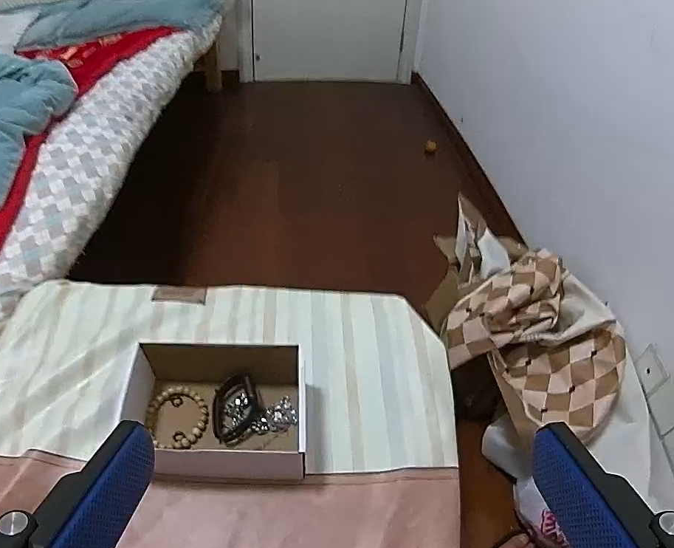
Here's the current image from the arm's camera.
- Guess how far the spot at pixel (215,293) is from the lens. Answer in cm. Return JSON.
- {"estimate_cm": 59.9}
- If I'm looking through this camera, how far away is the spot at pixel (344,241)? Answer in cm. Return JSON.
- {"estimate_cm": 141.6}
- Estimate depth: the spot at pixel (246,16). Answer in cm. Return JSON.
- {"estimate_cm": 207.4}
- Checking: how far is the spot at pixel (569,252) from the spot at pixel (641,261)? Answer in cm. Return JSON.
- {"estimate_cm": 28.7}
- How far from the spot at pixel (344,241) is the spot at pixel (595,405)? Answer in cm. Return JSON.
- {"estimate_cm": 89.9}
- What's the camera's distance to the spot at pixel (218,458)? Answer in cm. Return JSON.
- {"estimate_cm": 38.2}
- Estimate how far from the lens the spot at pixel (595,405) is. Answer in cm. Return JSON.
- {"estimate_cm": 71.8}
